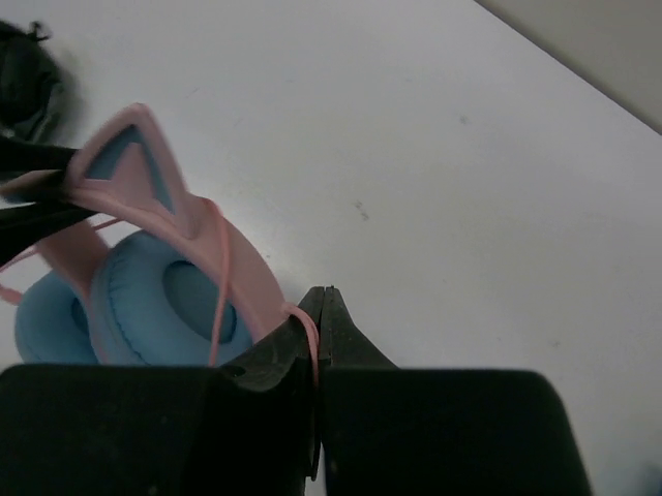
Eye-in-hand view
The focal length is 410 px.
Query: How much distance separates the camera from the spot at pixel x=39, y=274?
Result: I'd say 425 mm.
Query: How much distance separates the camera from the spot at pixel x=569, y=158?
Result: I'd say 488 mm.
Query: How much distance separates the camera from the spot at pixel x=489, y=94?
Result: I'd say 495 mm.
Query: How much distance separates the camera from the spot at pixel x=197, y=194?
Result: I'd say 450 mm.
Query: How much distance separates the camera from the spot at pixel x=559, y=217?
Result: I'd say 474 mm.
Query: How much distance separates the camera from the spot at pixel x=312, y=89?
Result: I'd say 481 mm.
